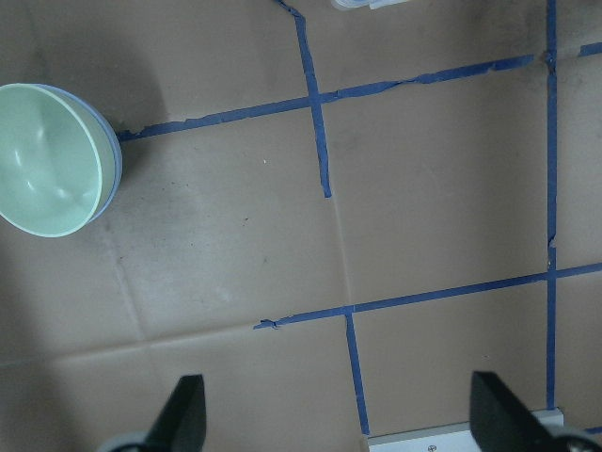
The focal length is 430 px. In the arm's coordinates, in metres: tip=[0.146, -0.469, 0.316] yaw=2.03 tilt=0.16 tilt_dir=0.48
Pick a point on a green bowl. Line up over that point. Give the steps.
Green bowl: pixel (59, 154)
Going straight down, the gripper lands at: (313, 207)
Error right in the image ~ -0.255 m
Error up in the image ~ 0.062 m
Image right, in the arm's axes = (cos(yaw), sin(yaw)) = (cos(2.03), sin(2.03)) = (-0.443, 0.896)
Image up, in the arm's axes = (-sin(yaw), cos(yaw)) = (-0.896, -0.443)
Move = error right * image right + error up * image up = -0.255 * (-0.443, 0.896) + 0.062 * (-0.896, -0.443) = (0.057, -0.256) m
Target = tip + move = (0.146, -0.469) + (0.057, -0.256) = (0.203, -0.725) m
Distance to move = sqrt(0.057**2 + (-0.256)**2) = 0.262 m
Already lined up (within 0.02 m)? 0.262 >= 0.02, so no
